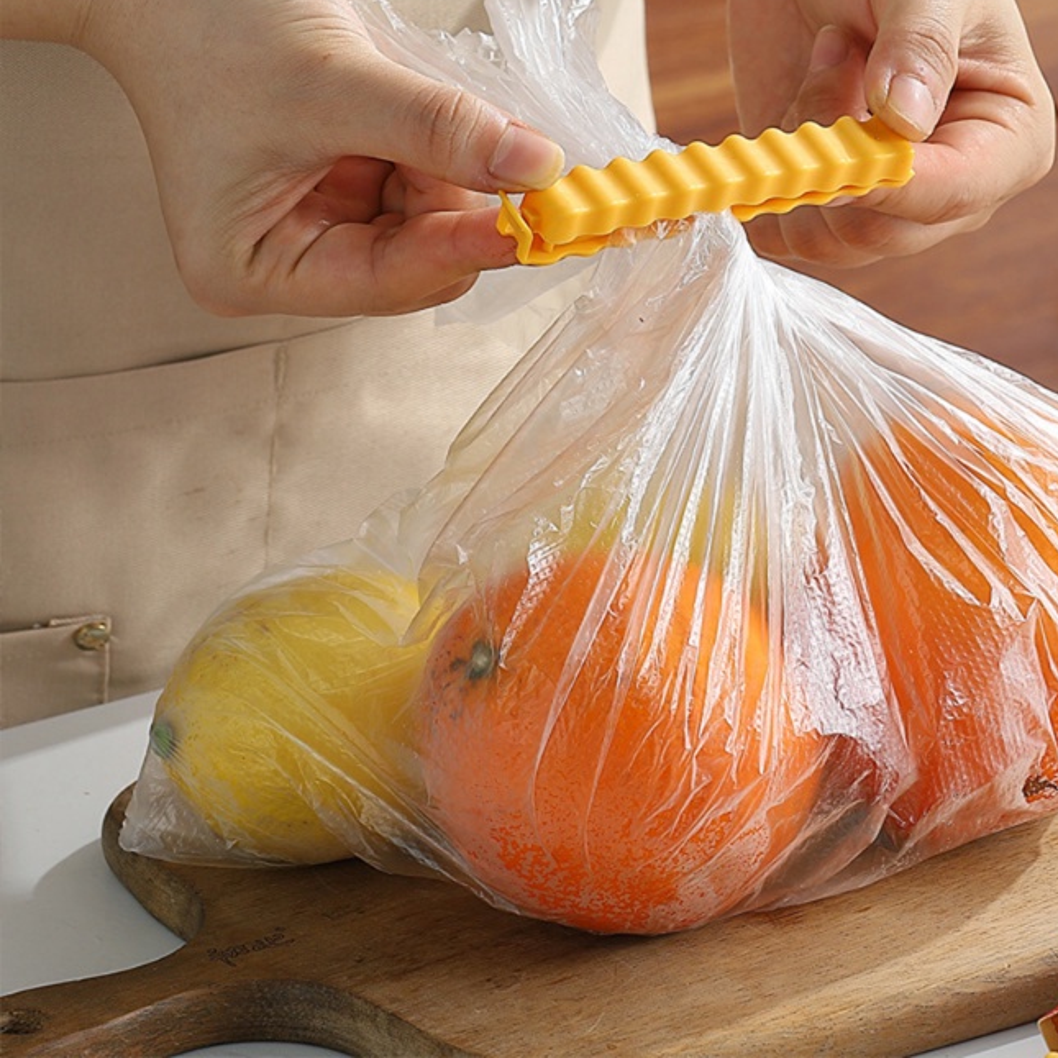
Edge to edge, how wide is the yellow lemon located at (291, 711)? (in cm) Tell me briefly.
Around 7.2 centimeters across.
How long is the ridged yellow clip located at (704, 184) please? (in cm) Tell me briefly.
9.2 centimeters or so.
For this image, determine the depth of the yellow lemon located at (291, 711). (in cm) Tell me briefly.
Approximately 66.4 centimeters.
